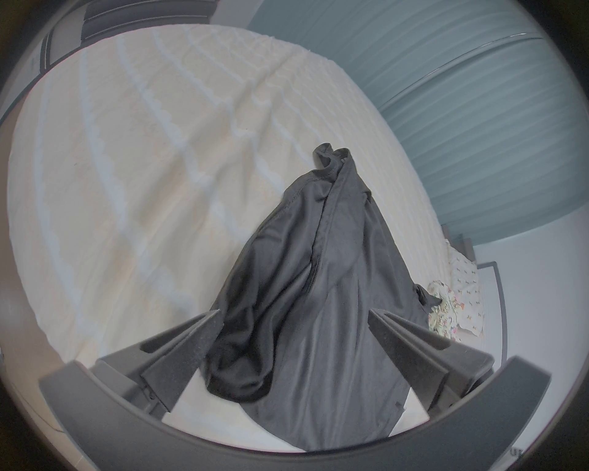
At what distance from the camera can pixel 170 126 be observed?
0.388ft

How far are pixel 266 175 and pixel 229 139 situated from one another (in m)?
0.058

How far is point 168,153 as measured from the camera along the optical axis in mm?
114

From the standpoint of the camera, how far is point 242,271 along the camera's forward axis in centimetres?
12.5

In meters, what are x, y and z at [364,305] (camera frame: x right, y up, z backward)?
(0.102, -0.100, -0.204)

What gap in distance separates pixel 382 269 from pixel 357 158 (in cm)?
24.9

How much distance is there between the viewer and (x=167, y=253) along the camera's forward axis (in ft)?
0.335

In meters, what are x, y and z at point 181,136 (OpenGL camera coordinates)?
(-0.112, 0.099, -0.123)

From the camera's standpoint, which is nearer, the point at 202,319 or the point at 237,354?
the point at 202,319

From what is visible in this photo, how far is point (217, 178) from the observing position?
136 millimetres

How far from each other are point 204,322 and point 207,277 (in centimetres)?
5.2

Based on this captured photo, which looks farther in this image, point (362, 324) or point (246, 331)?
point (362, 324)

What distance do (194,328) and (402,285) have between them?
0.375 m

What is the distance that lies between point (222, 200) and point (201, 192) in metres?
0.020

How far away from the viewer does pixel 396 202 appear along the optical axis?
0.410m

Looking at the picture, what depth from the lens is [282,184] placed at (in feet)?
0.607

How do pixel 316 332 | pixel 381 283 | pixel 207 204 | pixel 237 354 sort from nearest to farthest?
pixel 237 354
pixel 207 204
pixel 316 332
pixel 381 283

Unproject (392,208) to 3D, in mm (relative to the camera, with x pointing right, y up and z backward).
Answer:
(264, 73, -380)

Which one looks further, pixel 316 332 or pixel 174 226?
pixel 316 332

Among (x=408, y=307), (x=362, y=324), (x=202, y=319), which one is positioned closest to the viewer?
(x=202, y=319)

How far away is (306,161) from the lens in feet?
0.722

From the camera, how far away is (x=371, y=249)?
0.794ft

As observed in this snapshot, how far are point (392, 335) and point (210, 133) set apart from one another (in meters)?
0.222
